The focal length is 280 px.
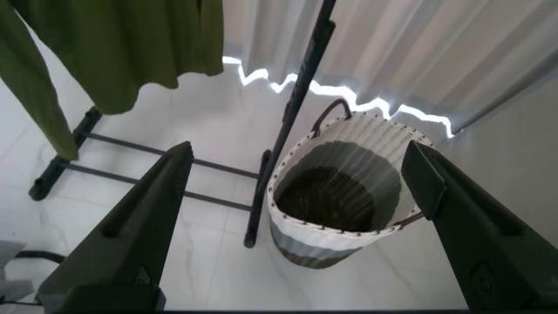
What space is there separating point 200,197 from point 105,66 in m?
0.560

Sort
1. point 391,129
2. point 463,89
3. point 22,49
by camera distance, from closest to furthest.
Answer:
point 22,49 < point 391,129 < point 463,89

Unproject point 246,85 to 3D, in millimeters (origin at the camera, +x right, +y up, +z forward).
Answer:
(-150, 346, 1352)

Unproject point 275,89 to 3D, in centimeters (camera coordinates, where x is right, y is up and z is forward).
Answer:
(-0.8, 32.7, 136.4)

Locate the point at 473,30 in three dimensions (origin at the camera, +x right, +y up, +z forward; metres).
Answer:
(0.727, 0.468, 1.033)

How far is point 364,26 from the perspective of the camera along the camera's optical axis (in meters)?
1.110

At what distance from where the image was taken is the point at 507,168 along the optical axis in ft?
3.377

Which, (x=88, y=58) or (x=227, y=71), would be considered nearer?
(x=88, y=58)

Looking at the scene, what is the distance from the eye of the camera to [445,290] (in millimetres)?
1043

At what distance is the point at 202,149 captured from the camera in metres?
1.131

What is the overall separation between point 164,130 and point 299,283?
77.5 cm

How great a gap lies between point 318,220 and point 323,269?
0.179 m

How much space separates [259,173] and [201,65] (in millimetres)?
490

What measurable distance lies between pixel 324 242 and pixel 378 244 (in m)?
0.520

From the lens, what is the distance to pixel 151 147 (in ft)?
3.566

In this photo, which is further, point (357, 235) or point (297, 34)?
point (297, 34)

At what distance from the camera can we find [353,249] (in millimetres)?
737

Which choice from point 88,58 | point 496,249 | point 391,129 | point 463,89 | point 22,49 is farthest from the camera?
point 463,89

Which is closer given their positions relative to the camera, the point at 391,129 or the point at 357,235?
the point at 357,235

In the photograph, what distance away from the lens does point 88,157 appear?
101.6 cm

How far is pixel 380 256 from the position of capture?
3.471 ft

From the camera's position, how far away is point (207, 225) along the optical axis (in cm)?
98.3

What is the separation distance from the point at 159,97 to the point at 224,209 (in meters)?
0.581
